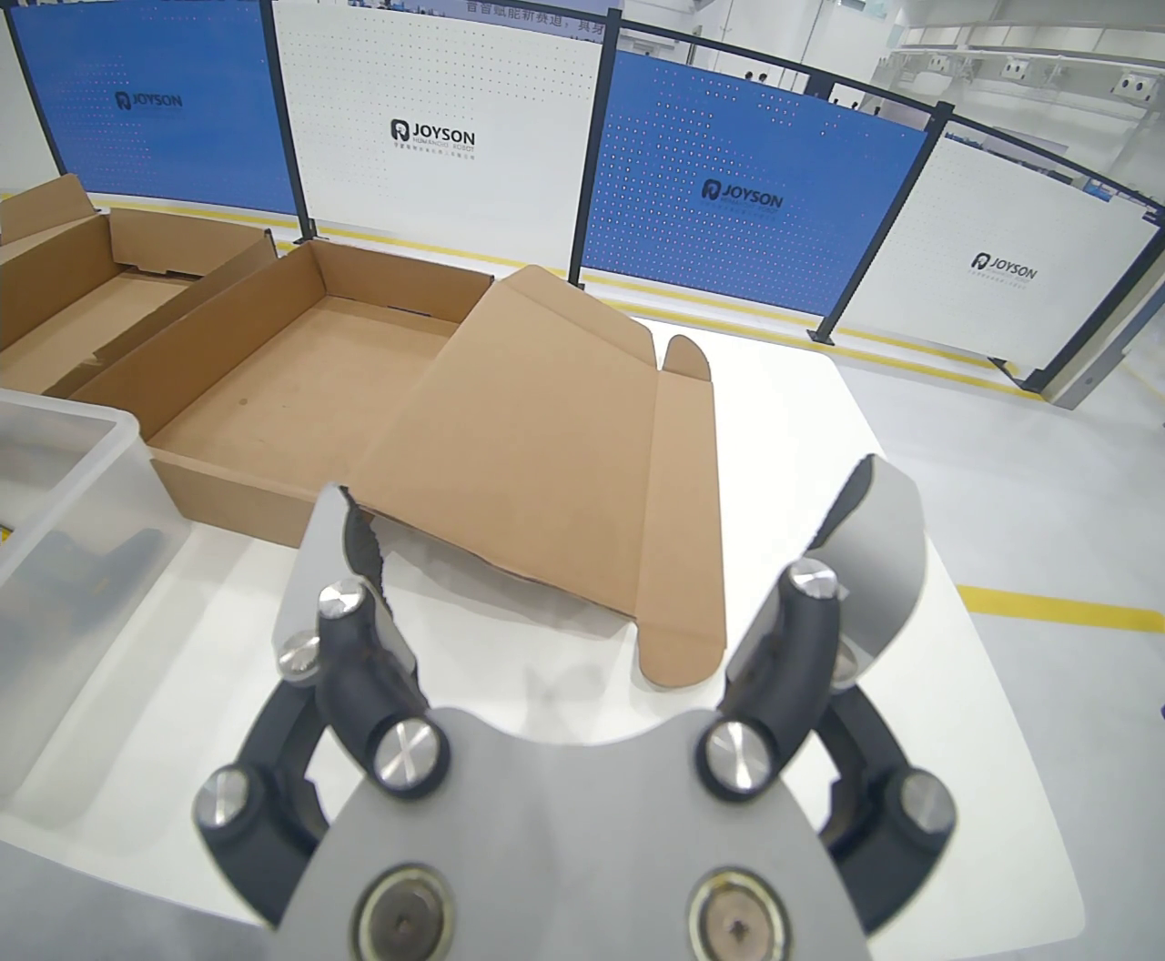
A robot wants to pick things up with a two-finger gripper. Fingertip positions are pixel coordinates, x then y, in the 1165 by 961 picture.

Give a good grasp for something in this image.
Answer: [[657, 349], [714, 363]]

